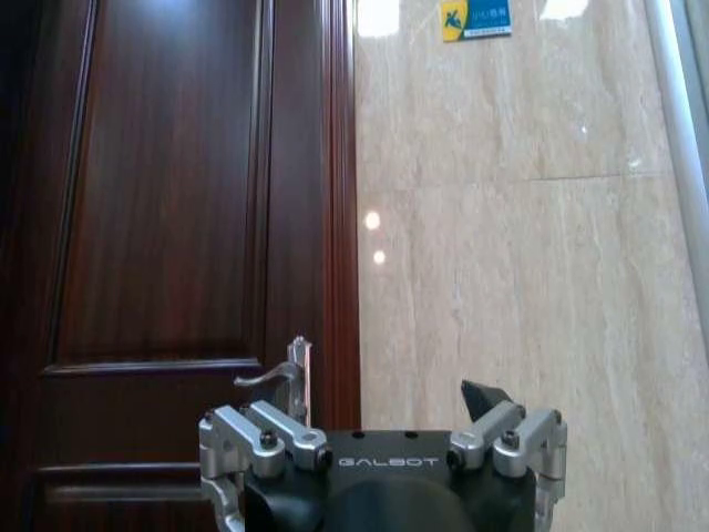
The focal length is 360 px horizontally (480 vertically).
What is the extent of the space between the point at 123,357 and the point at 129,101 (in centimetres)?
43.0

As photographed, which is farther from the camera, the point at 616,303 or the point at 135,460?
the point at 135,460

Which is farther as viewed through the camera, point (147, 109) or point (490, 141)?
point (147, 109)

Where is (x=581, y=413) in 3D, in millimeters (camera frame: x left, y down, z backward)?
(-339, 166, -547)

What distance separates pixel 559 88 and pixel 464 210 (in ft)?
0.808

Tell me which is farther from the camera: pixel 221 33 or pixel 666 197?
pixel 221 33

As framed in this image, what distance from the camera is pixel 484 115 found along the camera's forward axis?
0.652 meters

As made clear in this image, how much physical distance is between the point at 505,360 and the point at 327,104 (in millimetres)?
437

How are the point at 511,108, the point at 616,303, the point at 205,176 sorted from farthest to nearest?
the point at 205,176 > the point at 511,108 > the point at 616,303

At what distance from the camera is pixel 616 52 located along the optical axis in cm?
63.8

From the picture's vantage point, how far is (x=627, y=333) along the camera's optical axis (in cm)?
56.0

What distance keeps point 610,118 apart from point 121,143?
0.978m

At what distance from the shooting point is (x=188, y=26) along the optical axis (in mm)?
836

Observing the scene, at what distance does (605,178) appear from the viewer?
23.89 inches

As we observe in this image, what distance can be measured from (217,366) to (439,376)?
42.4 cm

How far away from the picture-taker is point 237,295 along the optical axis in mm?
739

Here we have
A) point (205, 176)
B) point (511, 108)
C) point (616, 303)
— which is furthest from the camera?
point (205, 176)

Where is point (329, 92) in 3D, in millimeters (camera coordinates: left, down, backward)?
(52, -231, -626)

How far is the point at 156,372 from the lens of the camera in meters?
0.711

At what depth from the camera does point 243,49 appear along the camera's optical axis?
0.814 m

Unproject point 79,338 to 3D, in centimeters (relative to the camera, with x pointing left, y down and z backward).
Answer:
(57.9, 10.7, -73.6)

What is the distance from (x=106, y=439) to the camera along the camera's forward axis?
2.311 feet

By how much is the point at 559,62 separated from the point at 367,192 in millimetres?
395
